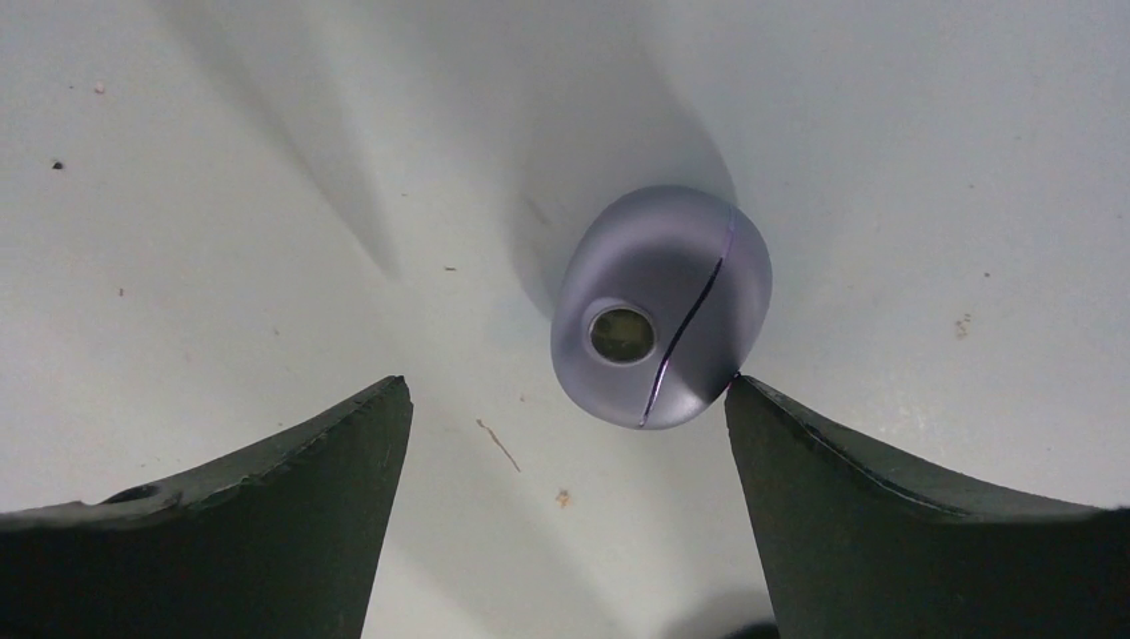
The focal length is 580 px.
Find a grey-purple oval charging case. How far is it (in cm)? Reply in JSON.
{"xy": [669, 266], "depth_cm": 12.8}
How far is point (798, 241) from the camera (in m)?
0.143
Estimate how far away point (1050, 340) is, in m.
0.151
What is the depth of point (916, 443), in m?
0.173
